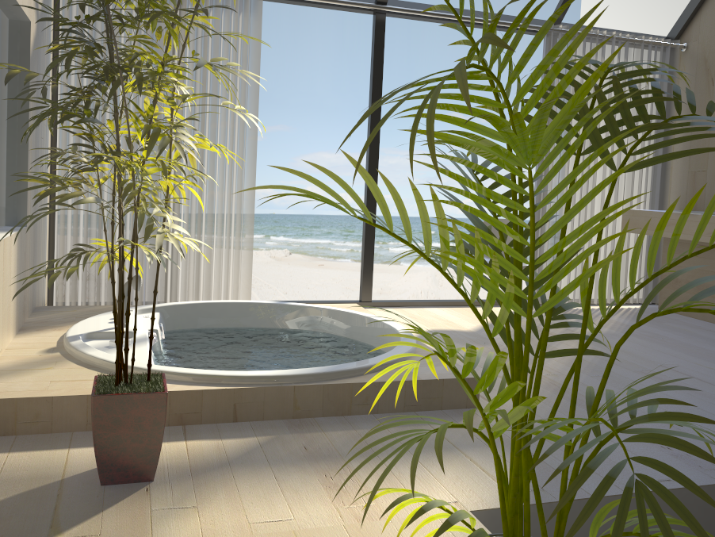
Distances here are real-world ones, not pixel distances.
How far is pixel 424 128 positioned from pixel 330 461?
536 inches

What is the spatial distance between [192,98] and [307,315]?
221 centimetres

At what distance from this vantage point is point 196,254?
14.8ft

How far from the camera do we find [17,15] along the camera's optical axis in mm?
3134

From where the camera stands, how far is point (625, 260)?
215 inches

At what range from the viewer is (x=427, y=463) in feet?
7.43

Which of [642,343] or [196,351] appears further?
[642,343]

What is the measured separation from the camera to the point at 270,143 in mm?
14836

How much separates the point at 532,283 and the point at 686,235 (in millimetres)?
4182

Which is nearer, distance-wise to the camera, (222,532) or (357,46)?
(222,532)

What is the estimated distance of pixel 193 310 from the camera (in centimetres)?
396

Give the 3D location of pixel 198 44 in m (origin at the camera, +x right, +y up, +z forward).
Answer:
(-0.99, 1.40, 4.31)

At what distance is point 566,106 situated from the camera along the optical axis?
0.99 meters

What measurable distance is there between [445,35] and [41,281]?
41.8 ft

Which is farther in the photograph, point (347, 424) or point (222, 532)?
point (347, 424)

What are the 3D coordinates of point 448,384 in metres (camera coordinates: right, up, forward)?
(0.36, -0.45, 2.79)

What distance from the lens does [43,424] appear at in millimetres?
2355

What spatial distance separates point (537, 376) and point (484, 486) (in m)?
1.00

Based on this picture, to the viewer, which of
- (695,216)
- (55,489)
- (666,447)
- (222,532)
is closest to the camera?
(222,532)

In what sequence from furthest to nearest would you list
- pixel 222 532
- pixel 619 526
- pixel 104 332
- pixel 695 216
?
pixel 695 216, pixel 104 332, pixel 222 532, pixel 619 526

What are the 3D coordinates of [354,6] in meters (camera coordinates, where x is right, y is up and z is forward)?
(-0.02, 1.77, 4.67)

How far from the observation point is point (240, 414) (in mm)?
2553

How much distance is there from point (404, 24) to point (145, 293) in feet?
39.6
